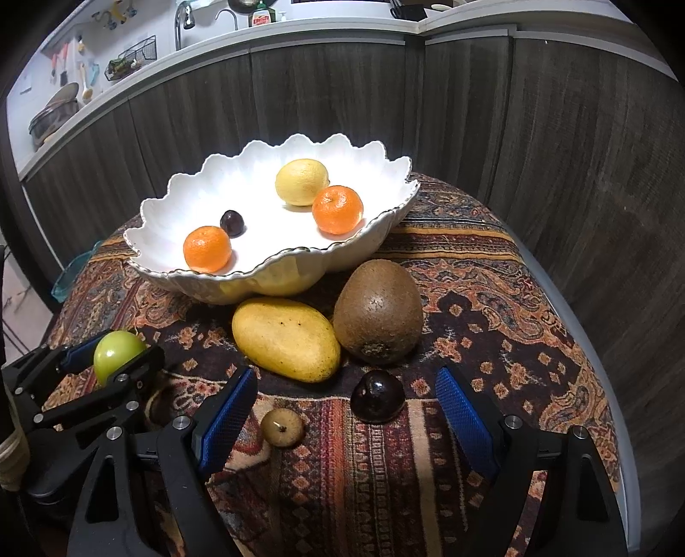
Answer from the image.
Is pixel (303, 304) in front of pixel (398, 219), as seen from the camera? Write 1 for yes and 0 for no. 1
What is the depth value of pixel (311, 202)? 27.2 centimetres
Less than 23 centimetres from the camera: is that where pixel (456, 458) is? Write 1 for yes and 0 for no. 1
Estimate, in the real 3D scene, the distance from pixel (456, 458) to pixel (434, 103). 68.0 centimetres
Depth-wise, which is further back, pixel (386, 123) or pixel (358, 245)? pixel (386, 123)
Camera-to-pixel (434, 103) range? 49.0 centimetres
